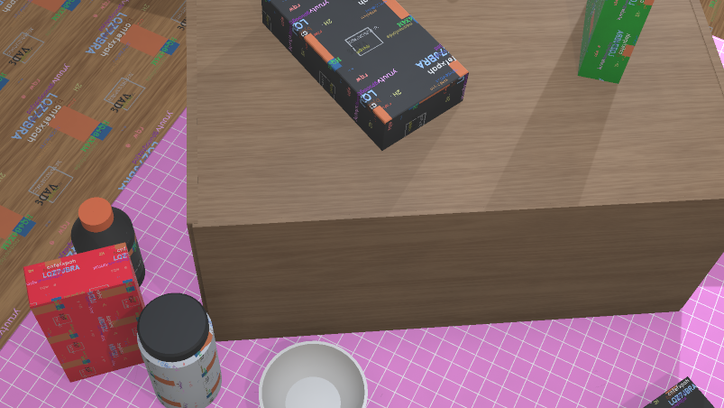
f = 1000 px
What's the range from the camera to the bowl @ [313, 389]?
about 0.964 meters
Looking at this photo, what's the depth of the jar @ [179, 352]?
about 0.835 meters
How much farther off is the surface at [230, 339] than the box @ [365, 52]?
about 0.142 meters
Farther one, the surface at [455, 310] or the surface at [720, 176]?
the surface at [455, 310]
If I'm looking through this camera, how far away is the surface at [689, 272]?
about 0.954 meters
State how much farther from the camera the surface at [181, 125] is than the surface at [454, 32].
about 0.205 meters
